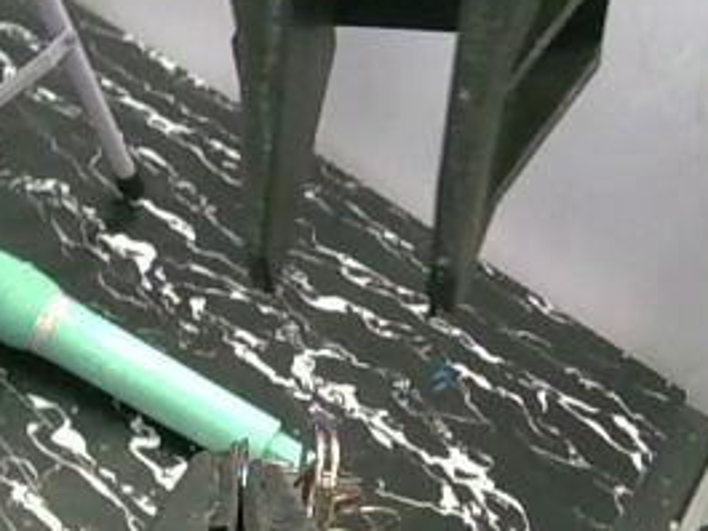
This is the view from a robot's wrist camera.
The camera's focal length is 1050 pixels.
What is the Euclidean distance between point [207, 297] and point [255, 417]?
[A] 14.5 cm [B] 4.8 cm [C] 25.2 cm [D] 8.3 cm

A

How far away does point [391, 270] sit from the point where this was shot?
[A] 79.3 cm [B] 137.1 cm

A

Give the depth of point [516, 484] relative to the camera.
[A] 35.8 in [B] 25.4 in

B

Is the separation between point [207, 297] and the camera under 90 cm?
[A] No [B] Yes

B

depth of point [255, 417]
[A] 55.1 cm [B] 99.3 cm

A

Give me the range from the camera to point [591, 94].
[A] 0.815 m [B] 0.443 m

A

